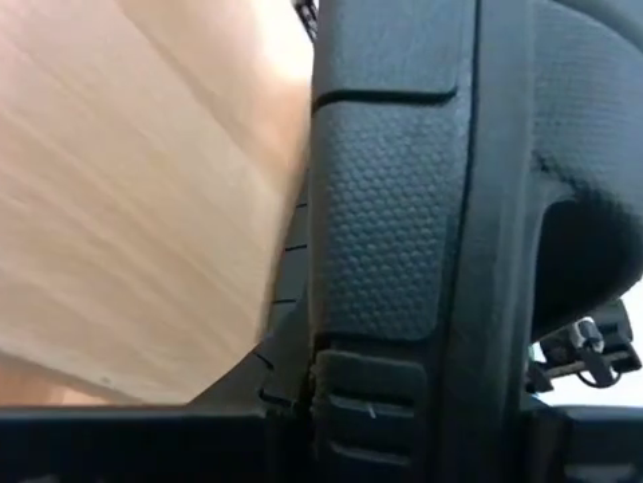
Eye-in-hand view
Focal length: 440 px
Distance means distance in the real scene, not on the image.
- Euclidean pixel <393, 377>–pixel <470, 86>: 43 millimeters.
- pixel <346, 163> z distance from camera: 63 millimeters.
- pixel <351, 164> depth: 63 millimeters.
- pixel <454, 282> camera depth: 61 millimeters.
- distance from camera to pixel <393, 377>: 60 millimeters.
